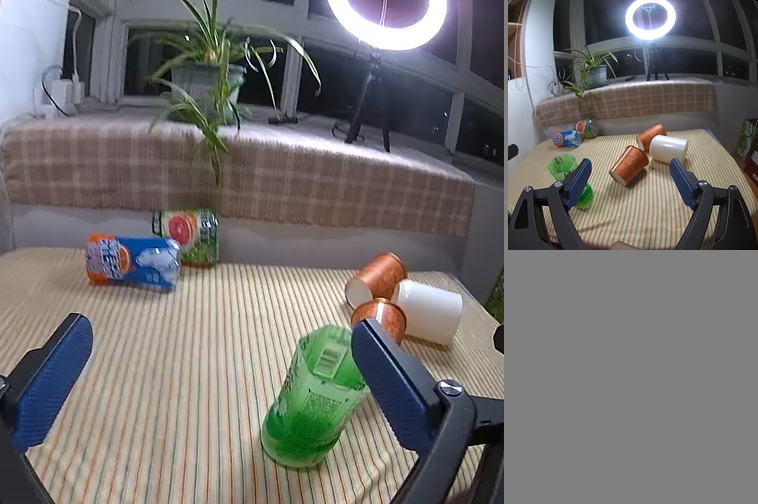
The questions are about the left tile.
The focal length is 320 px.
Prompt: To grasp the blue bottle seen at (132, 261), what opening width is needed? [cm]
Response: Approximately 6.3cm.

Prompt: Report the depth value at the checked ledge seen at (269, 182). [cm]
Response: Approximately 48.7cm.

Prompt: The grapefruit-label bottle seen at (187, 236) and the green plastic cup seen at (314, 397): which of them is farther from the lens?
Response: The grapefruit-label bottle.

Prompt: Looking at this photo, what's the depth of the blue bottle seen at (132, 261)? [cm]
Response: Approximately 38.9cm.

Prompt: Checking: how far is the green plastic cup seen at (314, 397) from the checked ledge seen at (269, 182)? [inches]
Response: Approximately 14.3in.

